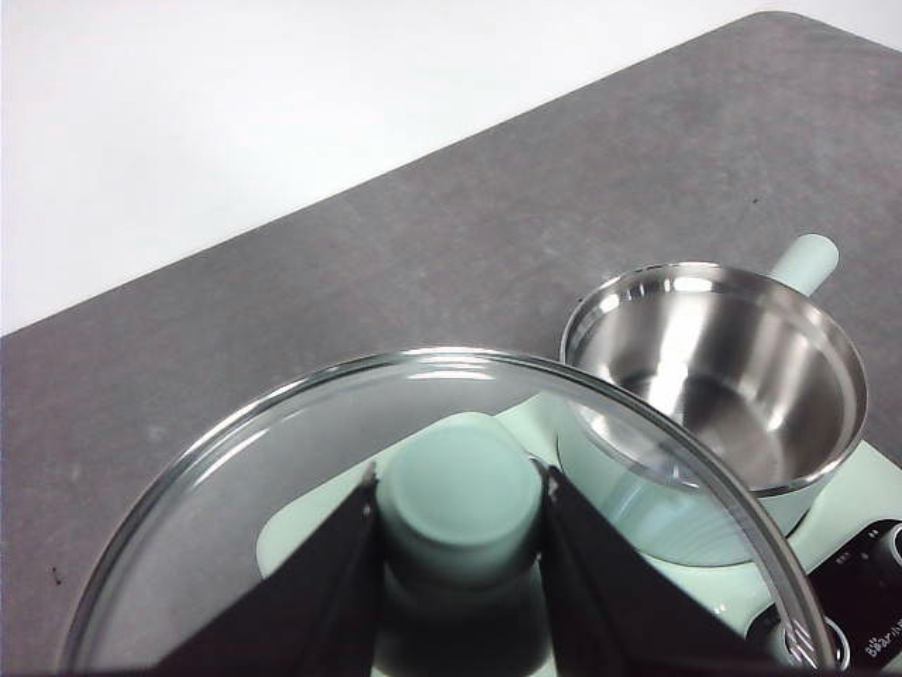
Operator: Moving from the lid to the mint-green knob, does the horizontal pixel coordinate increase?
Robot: Yes.
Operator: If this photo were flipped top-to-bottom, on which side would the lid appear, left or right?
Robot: Left.
